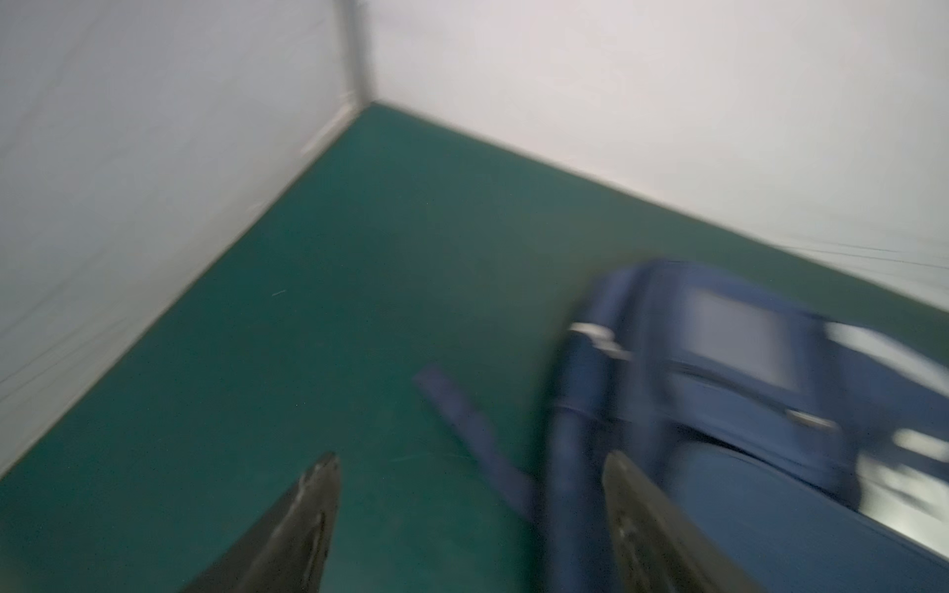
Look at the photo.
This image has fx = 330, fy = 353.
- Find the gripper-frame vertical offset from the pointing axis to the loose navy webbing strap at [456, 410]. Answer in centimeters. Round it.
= down 13
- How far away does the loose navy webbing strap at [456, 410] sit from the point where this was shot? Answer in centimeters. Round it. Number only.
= 29
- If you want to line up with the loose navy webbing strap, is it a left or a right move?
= left
